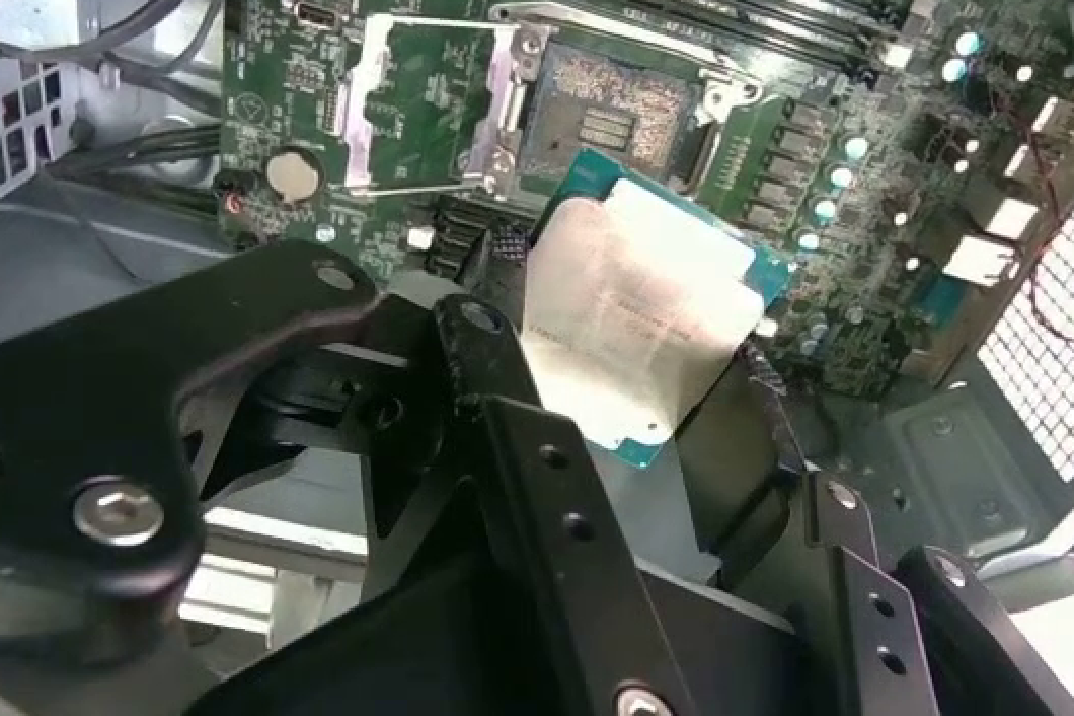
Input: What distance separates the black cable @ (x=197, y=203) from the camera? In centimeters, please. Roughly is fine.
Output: 34
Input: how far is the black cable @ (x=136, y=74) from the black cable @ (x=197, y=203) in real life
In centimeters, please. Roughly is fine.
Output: 6
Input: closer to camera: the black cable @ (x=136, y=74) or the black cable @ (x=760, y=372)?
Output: black cable @ (x=760, y=372)
